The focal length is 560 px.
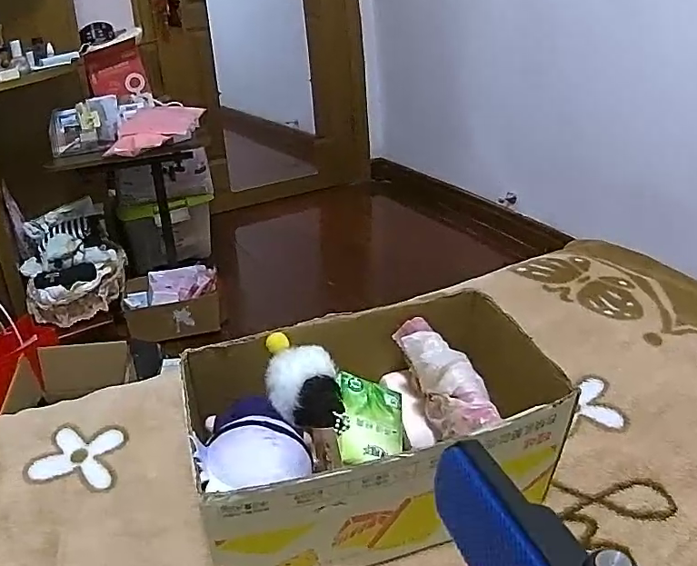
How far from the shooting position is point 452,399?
0.360 m

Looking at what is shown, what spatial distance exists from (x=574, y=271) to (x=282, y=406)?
491mm

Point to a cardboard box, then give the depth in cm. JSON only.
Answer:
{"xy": [390, 513], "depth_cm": 31.9}

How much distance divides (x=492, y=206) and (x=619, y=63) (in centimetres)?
73.4

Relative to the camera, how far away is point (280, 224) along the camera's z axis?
6.786 feet

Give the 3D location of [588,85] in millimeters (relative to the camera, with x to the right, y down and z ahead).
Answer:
(718, -543, 1439)

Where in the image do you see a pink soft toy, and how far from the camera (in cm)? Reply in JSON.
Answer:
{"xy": [444, 382], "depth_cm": 37.4}

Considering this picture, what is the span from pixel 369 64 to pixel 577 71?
41.11 inches

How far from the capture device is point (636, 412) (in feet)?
1.481

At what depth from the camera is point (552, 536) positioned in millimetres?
82

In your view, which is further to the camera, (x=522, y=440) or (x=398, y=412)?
(x=398, y=412)

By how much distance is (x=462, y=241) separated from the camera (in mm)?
1958

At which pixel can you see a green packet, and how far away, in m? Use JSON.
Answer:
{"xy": [367, 418], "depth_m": 0.375}

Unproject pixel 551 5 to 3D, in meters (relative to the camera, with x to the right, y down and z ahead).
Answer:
(0.645, -0.788, 1.439)

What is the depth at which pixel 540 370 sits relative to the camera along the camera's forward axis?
0.377 metres

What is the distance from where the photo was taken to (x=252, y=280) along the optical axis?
1691 millimetres

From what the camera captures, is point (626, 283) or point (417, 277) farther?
point (417, 277)

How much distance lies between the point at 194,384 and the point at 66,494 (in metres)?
0.147

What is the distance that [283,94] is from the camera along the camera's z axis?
2126 millimetres

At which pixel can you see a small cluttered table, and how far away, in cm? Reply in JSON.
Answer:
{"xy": [99, 158], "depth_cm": 112.8}
